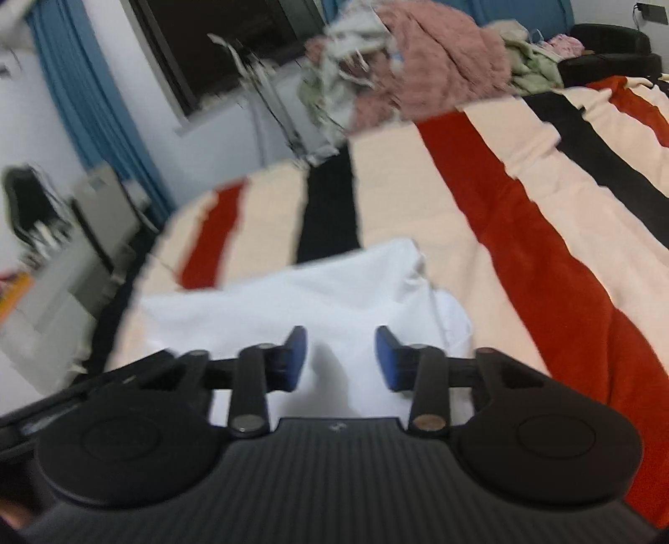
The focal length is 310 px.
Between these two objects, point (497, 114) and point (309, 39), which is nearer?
point (497, 114)

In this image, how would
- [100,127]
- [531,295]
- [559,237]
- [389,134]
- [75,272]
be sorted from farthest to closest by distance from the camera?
[100,127] > [75,272] > [389,134] > [559,237] > [531,295]

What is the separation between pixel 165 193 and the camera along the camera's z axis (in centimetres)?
169.0

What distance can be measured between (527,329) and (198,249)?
1.506 ft

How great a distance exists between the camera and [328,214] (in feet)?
1.322

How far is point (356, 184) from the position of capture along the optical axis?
427mm

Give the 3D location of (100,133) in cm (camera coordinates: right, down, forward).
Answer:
(-142.0, -73.6, 133.7)

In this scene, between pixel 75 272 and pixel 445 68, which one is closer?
pixel 445 68

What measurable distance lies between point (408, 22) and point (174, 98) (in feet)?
4.384

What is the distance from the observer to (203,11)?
120.6 cm

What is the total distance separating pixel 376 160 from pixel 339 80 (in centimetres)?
75.3

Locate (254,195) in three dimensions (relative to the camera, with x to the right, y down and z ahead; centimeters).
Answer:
(-14.8, -10.9, 52.9)

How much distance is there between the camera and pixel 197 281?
39.8 cm

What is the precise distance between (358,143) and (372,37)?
692 millimetres

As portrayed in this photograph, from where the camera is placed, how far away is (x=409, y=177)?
39.5 cm

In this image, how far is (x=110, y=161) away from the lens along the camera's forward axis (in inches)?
56.43

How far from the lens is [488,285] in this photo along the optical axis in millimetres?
223

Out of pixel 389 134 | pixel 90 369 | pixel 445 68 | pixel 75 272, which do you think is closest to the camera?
pixel 90 369

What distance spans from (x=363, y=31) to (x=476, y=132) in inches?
30.67

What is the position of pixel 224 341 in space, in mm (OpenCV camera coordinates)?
(-77, 57, 195)

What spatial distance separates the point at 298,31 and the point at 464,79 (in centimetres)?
102.2

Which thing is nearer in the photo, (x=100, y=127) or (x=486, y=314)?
(x=486, y=314)

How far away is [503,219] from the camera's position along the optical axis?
27.8 cm
